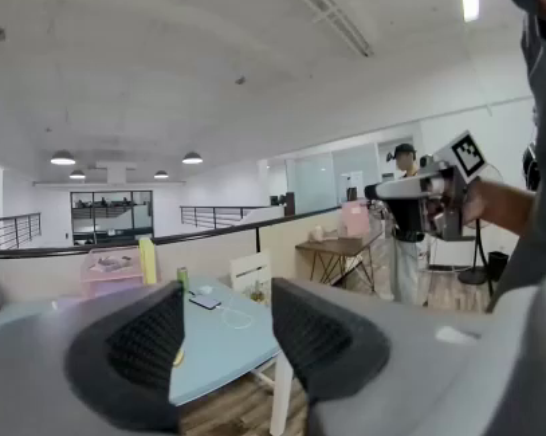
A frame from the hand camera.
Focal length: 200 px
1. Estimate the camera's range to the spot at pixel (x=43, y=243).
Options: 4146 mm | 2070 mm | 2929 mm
4146 mm
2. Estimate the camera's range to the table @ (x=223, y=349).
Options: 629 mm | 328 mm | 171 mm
629 mm
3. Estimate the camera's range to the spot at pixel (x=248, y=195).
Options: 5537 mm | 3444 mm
5537 mm
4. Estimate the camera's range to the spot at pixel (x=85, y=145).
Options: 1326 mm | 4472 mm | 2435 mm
4472 mm
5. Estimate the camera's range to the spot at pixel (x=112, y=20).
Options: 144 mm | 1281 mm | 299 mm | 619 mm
1281 mm
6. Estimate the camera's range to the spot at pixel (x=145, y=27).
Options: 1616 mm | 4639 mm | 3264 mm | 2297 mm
1616 mm
